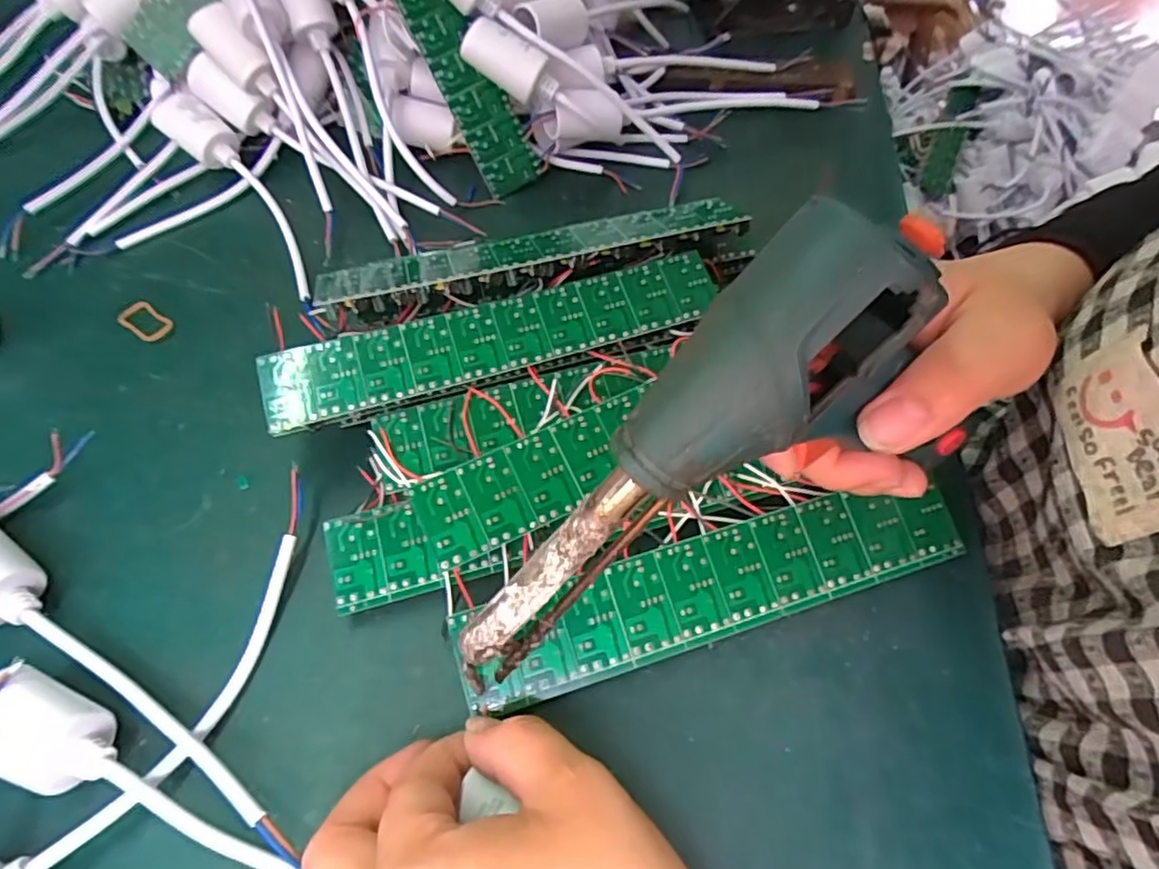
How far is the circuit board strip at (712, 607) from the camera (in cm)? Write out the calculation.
Edge pixels: (462, 684), (949, 511)
Real span ≈ 19.8 cm
Apparent span = √((949 - 462)² + (684 - 511)²) = 517 px
Focal length ≈ 640 px
Depth = focal length · real span / apparent span = 640 · 19.8 / 517 = 24.5 cm
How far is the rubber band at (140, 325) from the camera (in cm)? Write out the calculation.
Edge pixels: (125, 307), (166, 338)
Real span ≈ 2.8 cm
Apparent span = √((166 - 125)² + (338 - 307)²) = 51 px
Depth = focal length · real span / apparent span = 640 · 2.8 / 51 = 35.1 cm
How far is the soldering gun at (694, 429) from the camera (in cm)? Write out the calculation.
Edge pixels: (853, 210), (482, 691)
Real span ≈ 17.0 cm
Apparent span = √((853 - 482)² + (691 - 210)²) = 607 px
Depth = focal length · real span / apparent span = 640 · 17.0 / 607 = 17.9 cm
